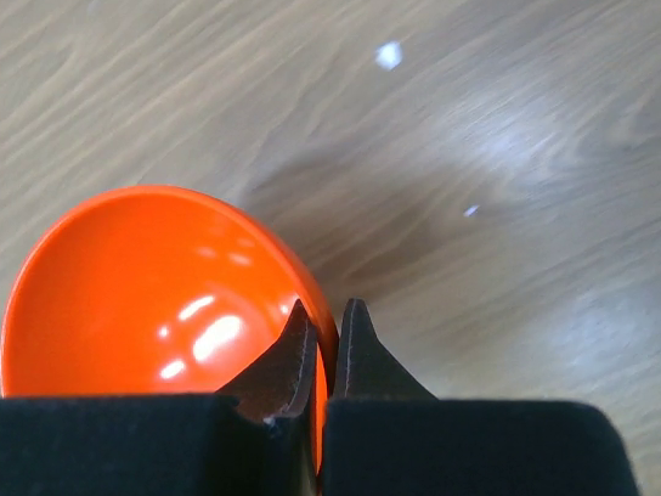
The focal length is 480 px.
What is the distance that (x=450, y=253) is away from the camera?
202 mm

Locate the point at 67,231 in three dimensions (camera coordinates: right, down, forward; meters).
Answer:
(-0.081, -0.005, 0.150)

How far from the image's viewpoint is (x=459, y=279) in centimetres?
20.2

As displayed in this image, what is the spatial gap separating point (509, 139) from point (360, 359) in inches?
5.29

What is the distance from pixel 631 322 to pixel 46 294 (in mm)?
216

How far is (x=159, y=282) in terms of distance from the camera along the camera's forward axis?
0.566 feet

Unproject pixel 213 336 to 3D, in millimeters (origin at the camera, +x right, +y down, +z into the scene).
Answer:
(-43, 33, 178)

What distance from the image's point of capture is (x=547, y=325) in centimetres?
19.4

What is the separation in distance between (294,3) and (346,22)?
0.025m

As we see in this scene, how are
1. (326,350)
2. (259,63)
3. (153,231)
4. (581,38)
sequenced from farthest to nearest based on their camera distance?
1. (259,63)
2. (581,38)
3. (153,231)
4. (326,350)

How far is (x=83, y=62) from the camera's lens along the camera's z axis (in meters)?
0.239

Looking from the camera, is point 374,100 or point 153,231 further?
point 374,100

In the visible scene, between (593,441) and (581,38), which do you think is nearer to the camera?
(593,441)

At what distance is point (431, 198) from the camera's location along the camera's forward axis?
0.202m

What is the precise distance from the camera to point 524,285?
195mm

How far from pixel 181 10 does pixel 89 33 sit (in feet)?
0.167

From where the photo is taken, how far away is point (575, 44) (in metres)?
0.181
